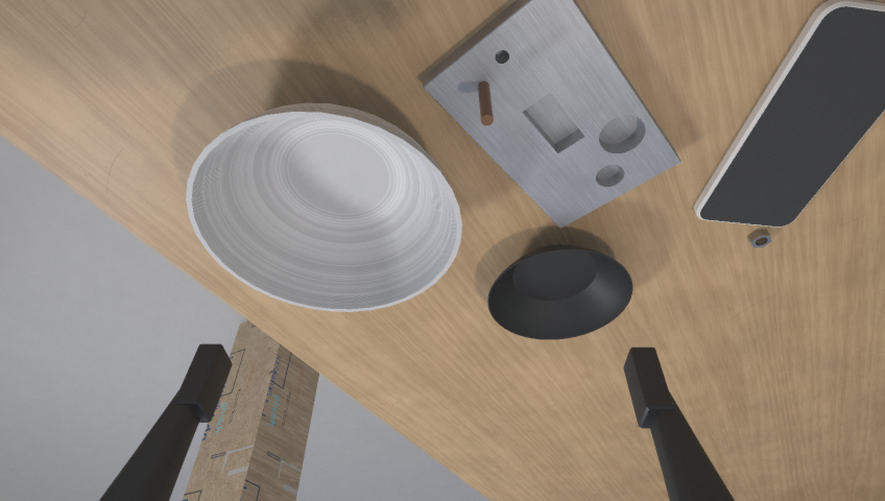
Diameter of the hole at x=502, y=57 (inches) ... 0.3
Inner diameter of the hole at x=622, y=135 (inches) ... 1.1
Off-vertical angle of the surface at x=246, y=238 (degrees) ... 29
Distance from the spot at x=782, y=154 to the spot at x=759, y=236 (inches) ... 2.9
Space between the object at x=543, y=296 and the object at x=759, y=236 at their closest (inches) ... 3.6
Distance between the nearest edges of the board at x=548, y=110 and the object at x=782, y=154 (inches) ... 1.3
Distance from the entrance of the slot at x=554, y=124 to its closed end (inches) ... 0.3
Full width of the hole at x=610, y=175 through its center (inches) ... 0.7
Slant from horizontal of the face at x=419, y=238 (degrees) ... 55
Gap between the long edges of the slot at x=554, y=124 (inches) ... 0.7
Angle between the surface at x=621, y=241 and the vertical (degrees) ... 90
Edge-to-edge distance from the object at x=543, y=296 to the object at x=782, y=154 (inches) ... 2.4
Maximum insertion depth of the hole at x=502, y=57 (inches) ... 0.4
